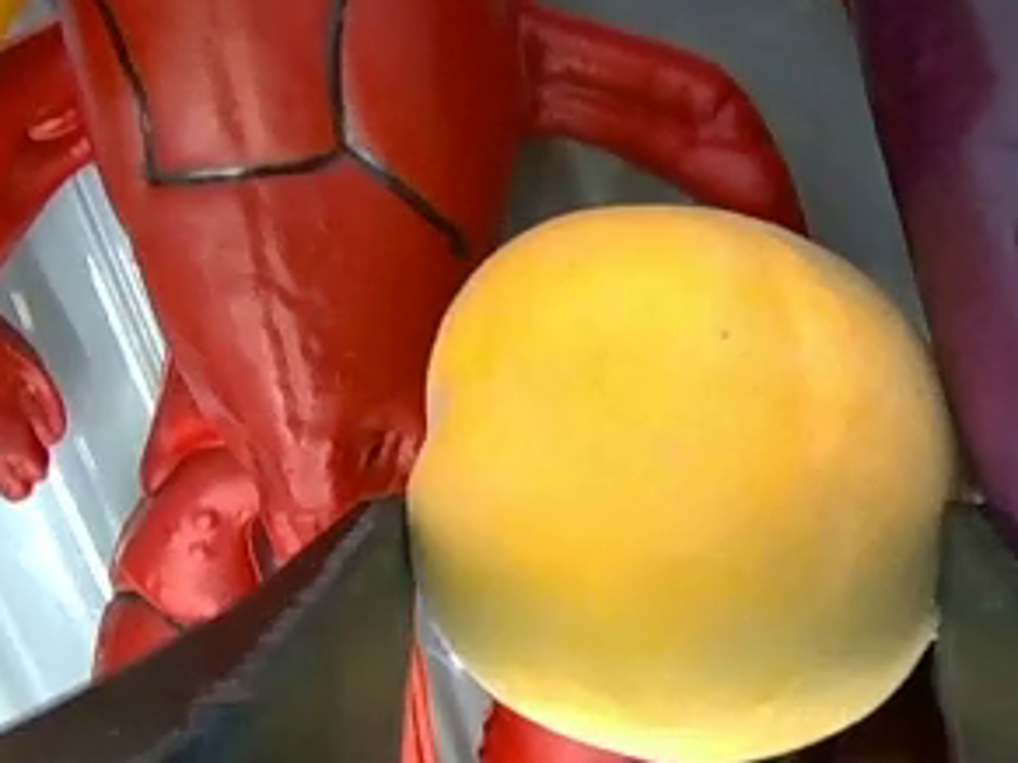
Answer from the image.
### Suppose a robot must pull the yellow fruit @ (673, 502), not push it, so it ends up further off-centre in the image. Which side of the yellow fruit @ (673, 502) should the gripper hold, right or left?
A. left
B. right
B

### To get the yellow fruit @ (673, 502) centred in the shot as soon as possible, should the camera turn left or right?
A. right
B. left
A

